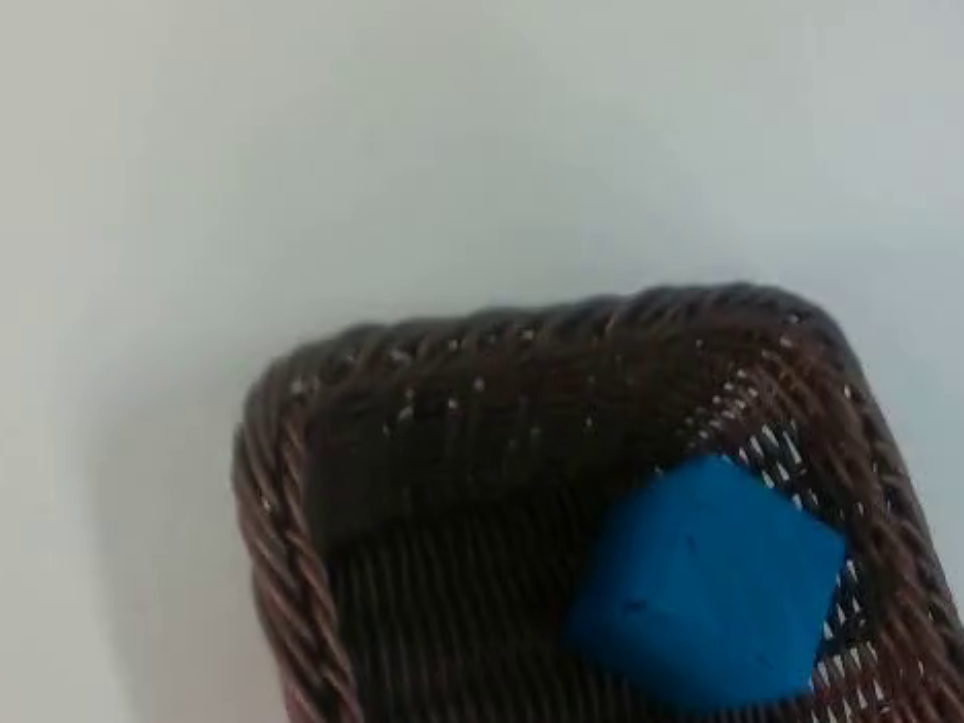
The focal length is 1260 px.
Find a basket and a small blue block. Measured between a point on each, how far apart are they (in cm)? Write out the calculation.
Basket: pixel (433, 468), depth: about 35.3 cm
Small blue block: pixel (703, 602), depth: about 32.5 cm
Offset in the image plane: about 7.9 cm
Depth offset = 35.3 - 32.5 = 2.8 cm
Total distance = sqrt(offset in the image plane^2 + depth offset^2) = sqrt(7.9^2 + 2.8^2) = 8.4 cm
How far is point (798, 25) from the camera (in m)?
0.505
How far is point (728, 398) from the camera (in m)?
0.381
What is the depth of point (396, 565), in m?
0.359
